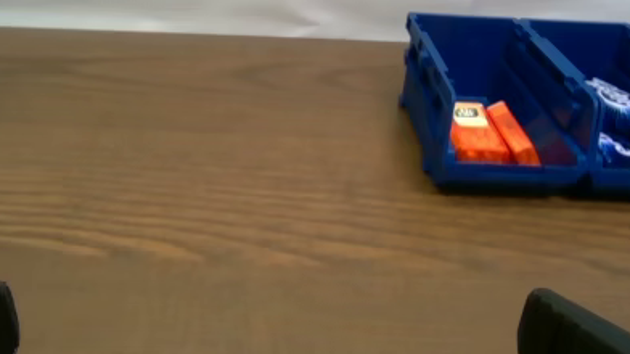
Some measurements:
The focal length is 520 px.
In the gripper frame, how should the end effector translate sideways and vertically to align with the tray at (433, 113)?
Right 11.0 centimeters; down 8.7 centimeters.
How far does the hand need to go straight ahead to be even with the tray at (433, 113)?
Roughly 28.1 centimeters.
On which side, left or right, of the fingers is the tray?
Right.
